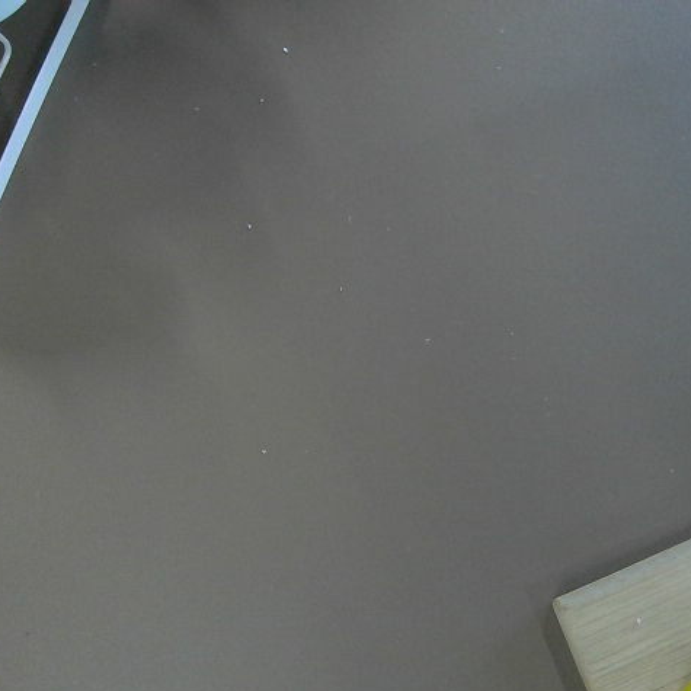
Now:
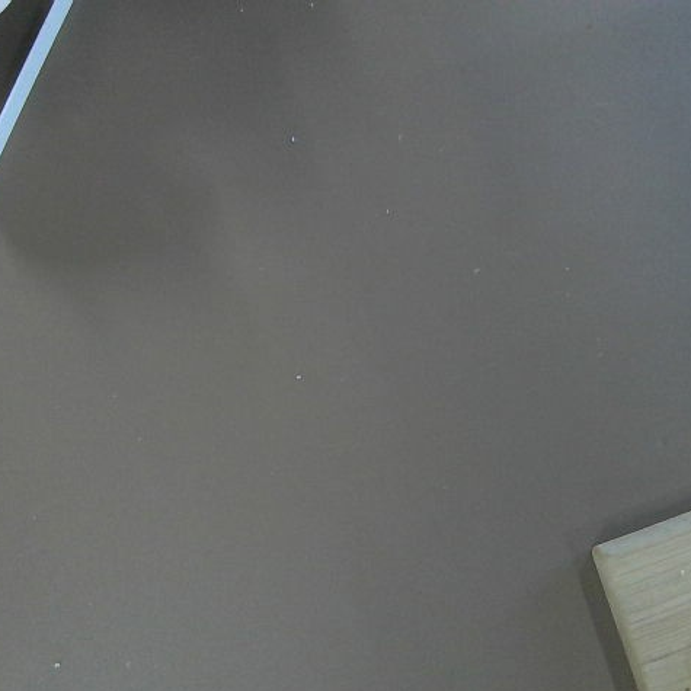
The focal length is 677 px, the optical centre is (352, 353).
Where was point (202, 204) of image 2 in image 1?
[166, 292]
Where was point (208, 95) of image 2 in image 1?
[168, 190]
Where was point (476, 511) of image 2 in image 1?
[439, 569]
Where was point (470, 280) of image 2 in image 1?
[422, 349]
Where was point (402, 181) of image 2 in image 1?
[353, 260]
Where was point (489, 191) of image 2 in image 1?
[436, 265]
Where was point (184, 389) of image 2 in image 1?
[155, 466]
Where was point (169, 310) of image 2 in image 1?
[139, 393]
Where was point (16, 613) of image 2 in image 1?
[5, 688]
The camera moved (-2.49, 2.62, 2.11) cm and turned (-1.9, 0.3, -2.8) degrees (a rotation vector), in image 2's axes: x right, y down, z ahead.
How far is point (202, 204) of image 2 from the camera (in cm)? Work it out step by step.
Same point in image 1: (166, 292)
Lens distortion: small
Without the rotation = (166, 292) rotated by (1.9, -0.3, 2.8) degrees = (165, 260)
Parallax in y = 260 - 204 = 56 px
Pixels from centre = 260 - 353 = -93 px
Depth = (focal length × move down - pixels from centre × move ahead) / parallax = (677 × 2.62 - (-93) × 2.11) / 56 = (1773.74 - (-196.23)) / 56 = 1969.97 / 56 = 35.2 cm
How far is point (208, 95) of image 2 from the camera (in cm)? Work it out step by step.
Same point in image 1: (168, 190)
Lens distortion: small
Without the rotation = (168, 190) rotated by (1.9, -0.3, 2.8) degrees = (171, 157)
Parallax in y = 157 - 95 = 62 px
Pixels from centre = 157 - 353 = -196 px
Depth = (focal length × move down - pixels from centre × move ahead) / parallax = (677 × 2.62 - (-196) × 2.11) / 62 = (1773.74 - (-413.56)) / 62 = 2187.3 / 62 = 35.3 cm
